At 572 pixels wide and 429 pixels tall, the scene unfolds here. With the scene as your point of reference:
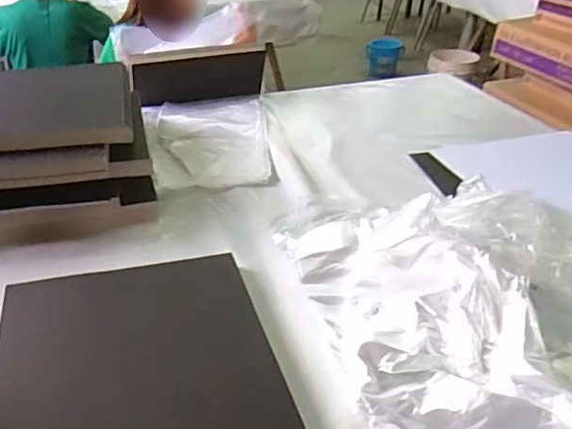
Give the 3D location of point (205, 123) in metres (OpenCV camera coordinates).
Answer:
(-0.211, -0.232, 1.393)

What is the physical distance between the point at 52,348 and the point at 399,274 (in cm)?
53.6

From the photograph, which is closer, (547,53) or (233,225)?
(233,225)

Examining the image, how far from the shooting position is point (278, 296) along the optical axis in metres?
0.84

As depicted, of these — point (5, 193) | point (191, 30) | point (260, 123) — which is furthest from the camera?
point (191, 30)

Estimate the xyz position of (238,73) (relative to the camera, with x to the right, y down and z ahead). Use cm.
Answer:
(-13.6, -38.3, 150.3)

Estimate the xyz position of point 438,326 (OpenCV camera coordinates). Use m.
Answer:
(0.205, 0.154, 0.771)

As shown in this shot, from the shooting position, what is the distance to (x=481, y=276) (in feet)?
2.56

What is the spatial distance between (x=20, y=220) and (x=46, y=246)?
0.218 ft

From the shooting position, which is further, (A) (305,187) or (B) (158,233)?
(A) (305,187)

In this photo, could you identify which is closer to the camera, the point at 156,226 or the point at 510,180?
the point at 156,226

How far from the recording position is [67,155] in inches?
39.09

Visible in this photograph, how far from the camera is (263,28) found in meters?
2.63

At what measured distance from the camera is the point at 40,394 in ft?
2.16

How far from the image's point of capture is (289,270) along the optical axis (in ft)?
2.92

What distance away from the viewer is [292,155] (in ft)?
4.12

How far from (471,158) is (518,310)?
0.78 meters

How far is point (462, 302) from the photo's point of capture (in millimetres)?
767

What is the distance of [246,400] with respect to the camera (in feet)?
2.37

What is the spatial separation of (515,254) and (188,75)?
3.116 ft

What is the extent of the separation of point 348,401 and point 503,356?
0.21 m

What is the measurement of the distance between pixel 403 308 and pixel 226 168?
1.767 feet

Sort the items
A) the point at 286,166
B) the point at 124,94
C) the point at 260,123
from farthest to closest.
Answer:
the point at 260,123 → the point at 286,166 → the point at 124,94
